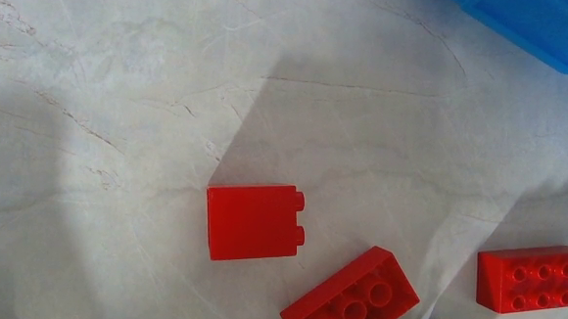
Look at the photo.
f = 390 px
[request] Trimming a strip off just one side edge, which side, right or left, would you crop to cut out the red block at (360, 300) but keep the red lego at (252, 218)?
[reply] right
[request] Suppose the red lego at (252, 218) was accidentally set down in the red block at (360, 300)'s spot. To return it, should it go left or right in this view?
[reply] left
